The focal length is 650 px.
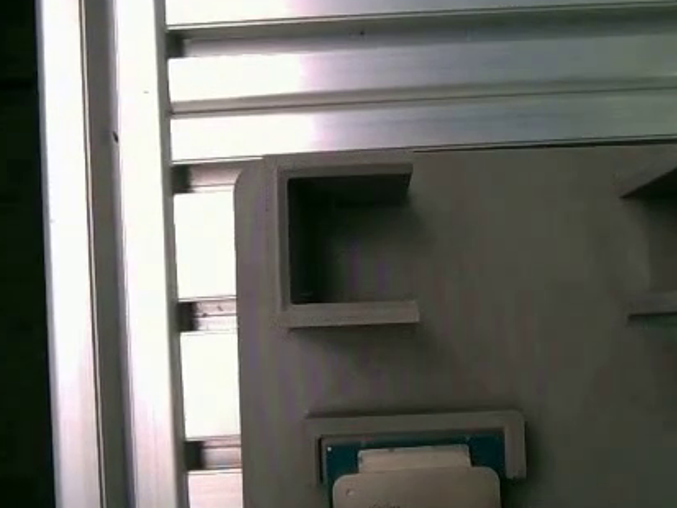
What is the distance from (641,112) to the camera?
0.19 m

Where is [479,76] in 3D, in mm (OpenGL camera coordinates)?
(41, 52, -192)

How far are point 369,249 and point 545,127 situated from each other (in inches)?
2.48

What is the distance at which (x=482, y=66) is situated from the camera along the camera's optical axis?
193 millimetres

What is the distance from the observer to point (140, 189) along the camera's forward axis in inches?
7.57

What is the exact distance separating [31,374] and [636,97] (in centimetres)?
104.1

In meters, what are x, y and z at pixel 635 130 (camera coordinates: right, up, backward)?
(0.087, 0.036, -0.188)

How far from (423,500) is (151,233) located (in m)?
0.11

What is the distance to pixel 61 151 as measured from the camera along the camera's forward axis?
19.2cm

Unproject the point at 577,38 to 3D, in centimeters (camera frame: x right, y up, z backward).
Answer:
(7.1, 6.4, -19.2)

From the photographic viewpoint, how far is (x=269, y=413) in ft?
0.58

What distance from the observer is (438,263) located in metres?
0.18

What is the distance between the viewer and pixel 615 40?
0.19 metres

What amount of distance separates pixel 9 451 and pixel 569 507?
1054 mm

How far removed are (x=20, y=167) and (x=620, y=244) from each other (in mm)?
1064

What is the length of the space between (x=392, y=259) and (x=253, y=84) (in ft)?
0.22

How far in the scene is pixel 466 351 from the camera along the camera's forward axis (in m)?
0.18

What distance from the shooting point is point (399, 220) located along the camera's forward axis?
7.20 inches
